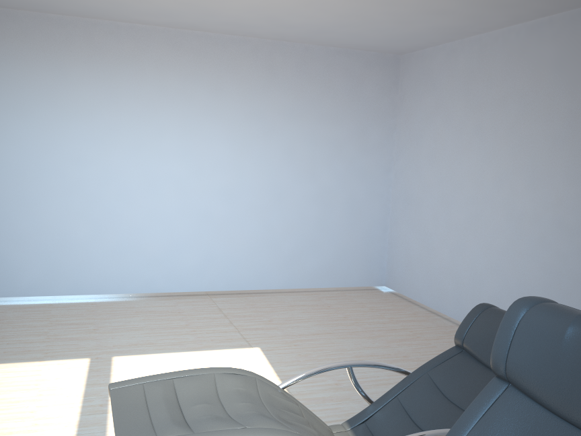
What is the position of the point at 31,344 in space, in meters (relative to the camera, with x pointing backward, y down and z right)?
(-4.92, 1.05, -2.15)

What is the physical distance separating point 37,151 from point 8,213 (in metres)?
0.70

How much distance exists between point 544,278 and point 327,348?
1947mm

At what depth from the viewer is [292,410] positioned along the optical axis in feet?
8.49

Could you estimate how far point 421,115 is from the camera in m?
6.92

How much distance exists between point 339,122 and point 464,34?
1.80 meters

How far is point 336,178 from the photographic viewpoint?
7.27 metres

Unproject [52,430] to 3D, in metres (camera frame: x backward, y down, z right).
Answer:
(-3.47, 1.25, -1.39)

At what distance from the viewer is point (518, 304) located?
1971mm

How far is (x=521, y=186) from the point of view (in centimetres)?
534

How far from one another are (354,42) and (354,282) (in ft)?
9.53

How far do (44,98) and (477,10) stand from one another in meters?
4.23

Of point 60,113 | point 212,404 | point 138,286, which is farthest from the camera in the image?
point 138,286

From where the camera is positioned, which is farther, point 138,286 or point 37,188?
point 138,286

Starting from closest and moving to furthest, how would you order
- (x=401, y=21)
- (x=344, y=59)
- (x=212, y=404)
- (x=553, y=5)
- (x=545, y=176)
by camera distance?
1. (x=212, y=404)
2. (x=553, y=5)
3. (x=545, y=176)
4. (x=401, y=21)
5. (x=344, y=59)

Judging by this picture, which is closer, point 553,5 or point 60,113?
point 553,5

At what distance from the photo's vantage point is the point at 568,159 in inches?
190

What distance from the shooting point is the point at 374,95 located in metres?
7.31

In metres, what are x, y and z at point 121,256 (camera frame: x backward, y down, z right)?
(-6.53, 0.42, -1.85)

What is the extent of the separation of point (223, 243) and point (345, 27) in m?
2.73

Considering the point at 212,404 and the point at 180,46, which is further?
the point at 180,46

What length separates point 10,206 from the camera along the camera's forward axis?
6.10m

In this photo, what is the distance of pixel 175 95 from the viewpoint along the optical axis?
21.4ft
